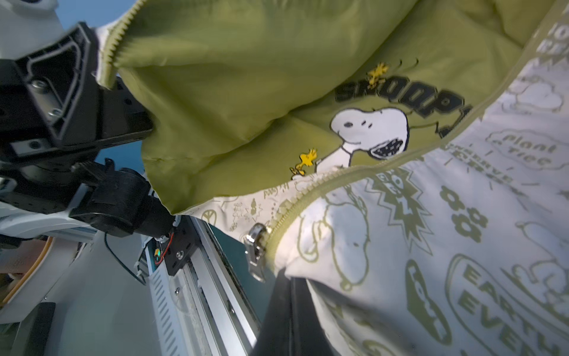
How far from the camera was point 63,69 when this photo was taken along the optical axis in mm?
146

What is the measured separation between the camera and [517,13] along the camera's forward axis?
225mm

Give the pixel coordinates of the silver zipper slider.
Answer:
(257, 246)

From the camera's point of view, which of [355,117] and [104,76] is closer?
[104,76]

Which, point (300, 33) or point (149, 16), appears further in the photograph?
point (300, 33)

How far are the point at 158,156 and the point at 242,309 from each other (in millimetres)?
199

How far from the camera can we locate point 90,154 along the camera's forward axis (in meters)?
0.197

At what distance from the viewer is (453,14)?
0.878ft

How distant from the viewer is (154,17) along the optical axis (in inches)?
5.30

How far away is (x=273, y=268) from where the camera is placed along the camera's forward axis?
0.099m

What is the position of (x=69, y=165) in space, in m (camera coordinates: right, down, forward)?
(-0.225, 0.003, 0.207)

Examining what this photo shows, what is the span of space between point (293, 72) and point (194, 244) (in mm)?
299

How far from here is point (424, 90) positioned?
252mm

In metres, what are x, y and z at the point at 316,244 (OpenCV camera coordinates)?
(0.014, 0.035, 0.091)

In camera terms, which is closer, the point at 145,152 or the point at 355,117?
the point at 145,152

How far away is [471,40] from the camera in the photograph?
24.7 centimetres

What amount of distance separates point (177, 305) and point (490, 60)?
1.674ft

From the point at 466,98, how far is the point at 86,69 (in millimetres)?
351
